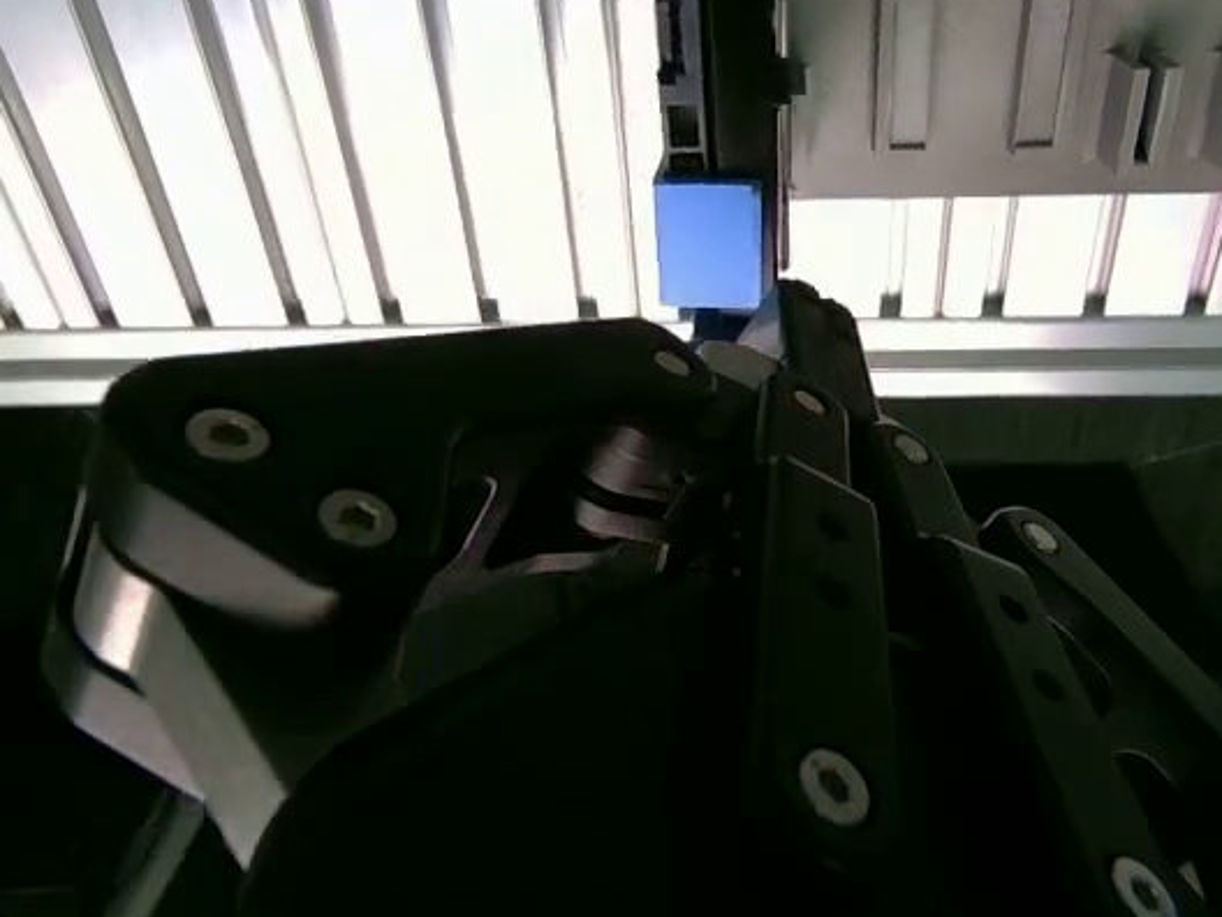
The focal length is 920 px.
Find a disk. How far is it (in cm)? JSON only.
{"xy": [711, 239], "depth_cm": 17.9}
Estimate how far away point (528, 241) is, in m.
0.351
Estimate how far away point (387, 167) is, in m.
0.337
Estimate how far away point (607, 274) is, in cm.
35.7
